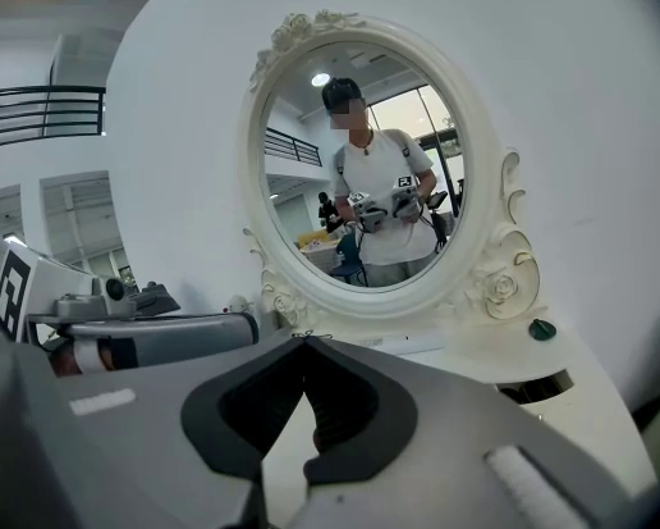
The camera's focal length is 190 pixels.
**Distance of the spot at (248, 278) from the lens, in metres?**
0.574 metres.

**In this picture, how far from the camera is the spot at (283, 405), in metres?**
0.087 metres.

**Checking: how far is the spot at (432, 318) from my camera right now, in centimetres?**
38.6 centimetres.

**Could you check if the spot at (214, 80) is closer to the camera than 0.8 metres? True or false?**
True.

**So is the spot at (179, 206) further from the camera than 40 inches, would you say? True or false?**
False.

